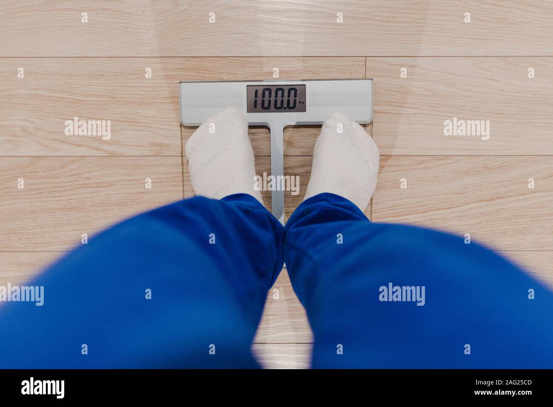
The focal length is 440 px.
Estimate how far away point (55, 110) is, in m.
0.685
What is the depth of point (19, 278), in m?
0.693
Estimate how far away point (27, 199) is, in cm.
69.3
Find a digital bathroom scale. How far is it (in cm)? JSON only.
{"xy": [278, 109], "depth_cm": 67.3}
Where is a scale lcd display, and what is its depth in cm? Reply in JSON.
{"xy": [275, 98], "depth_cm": 67.2}
